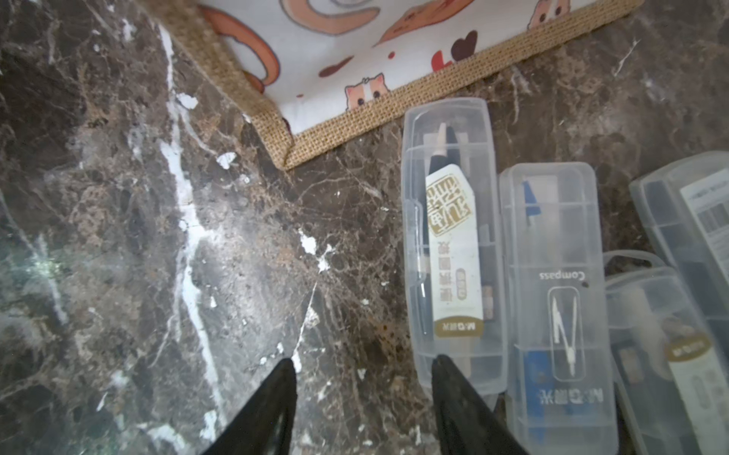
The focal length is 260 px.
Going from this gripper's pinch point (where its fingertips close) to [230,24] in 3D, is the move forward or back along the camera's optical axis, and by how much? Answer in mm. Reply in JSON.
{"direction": "back", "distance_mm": 22}

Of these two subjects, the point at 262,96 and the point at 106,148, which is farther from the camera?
the point at 106,148

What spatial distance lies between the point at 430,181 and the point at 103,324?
0.183 metres

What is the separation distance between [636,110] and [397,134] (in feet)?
0.435

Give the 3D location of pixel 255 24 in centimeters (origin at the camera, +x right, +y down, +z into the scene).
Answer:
(-3.1, -5.5, 7.5)

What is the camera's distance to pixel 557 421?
11.5 centimetres

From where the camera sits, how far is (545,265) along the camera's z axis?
120 mm

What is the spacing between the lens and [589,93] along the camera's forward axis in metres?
0.142

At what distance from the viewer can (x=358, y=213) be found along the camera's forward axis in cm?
13.8

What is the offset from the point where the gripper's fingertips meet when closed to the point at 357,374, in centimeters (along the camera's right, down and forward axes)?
(-0.3, 2.1, 3.6)

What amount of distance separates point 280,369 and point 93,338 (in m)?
0.125

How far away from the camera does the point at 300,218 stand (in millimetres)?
138

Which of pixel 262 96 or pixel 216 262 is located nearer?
pixel 262 96

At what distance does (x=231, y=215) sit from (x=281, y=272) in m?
0.040

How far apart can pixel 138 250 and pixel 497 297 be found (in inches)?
7.31

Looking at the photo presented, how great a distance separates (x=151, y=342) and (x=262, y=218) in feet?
0.275

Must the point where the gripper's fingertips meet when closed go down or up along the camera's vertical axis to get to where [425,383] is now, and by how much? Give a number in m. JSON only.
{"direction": "down", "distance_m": 0.018}

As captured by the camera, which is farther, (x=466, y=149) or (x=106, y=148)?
(x=106, y=148)

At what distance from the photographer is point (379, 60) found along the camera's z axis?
124 millimetres

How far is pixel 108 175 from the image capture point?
0.140 meters

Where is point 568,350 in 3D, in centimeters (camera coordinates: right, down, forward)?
(9.4, 5.3, 11.6)

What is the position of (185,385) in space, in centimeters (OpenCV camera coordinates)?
(-9.2, 7.7, 13.2)

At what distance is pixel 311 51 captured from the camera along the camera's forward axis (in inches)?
3.49

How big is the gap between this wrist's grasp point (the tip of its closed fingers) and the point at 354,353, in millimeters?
39

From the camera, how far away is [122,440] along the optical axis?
13.1cm
